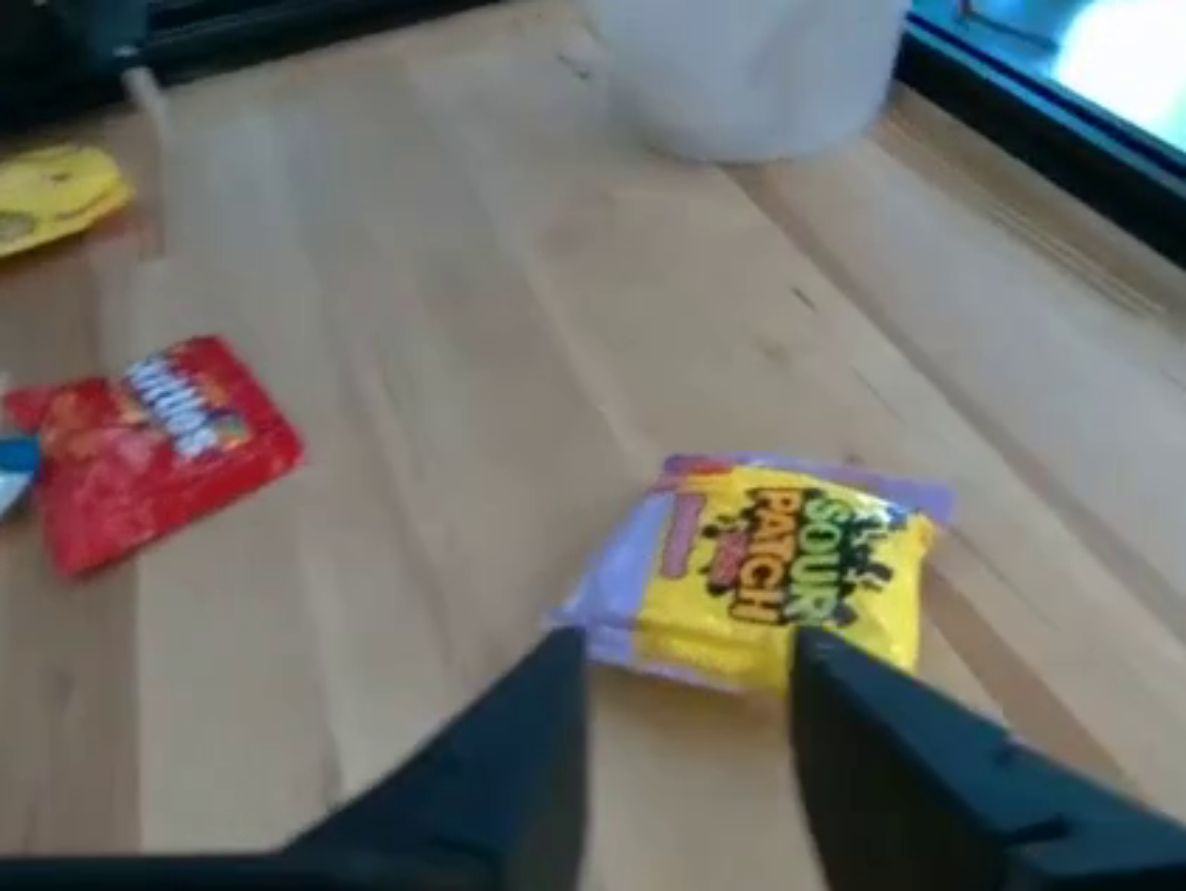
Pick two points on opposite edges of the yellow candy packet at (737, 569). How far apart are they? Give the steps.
Real size: about 6.9 cm
Opposite edges: (607, 546), (923, 603)
Size in the image = sqrt((923 - 607)^2 + (603 - 546)^2) = 321 px
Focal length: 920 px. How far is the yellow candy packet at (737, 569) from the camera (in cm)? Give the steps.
Distance from the camera = focal length * real size / size in the image = 920 * 6.9 / 321 = 19.8 cm
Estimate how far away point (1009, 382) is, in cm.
25.6
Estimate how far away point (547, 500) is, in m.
0.246
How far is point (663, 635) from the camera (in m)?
0.192
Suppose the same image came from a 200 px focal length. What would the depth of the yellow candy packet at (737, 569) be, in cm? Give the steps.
Distance from the camera = focal length * real size / size in the image = 200 * 6.9 / 321 = 4.3 cm
